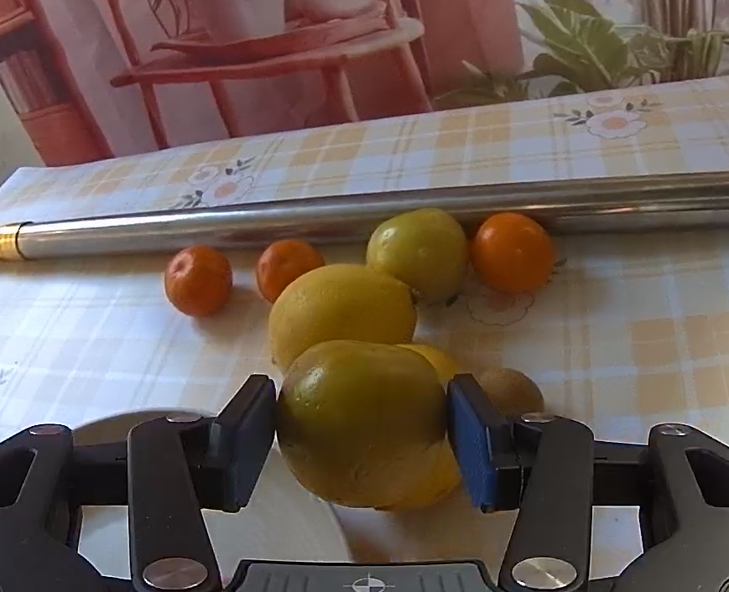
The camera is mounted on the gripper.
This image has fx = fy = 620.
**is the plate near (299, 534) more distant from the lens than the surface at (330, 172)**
No.

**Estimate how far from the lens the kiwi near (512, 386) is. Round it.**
Around 9 in.

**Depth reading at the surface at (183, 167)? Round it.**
It's roughly 19 in from the lens.

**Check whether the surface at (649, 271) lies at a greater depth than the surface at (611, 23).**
No.

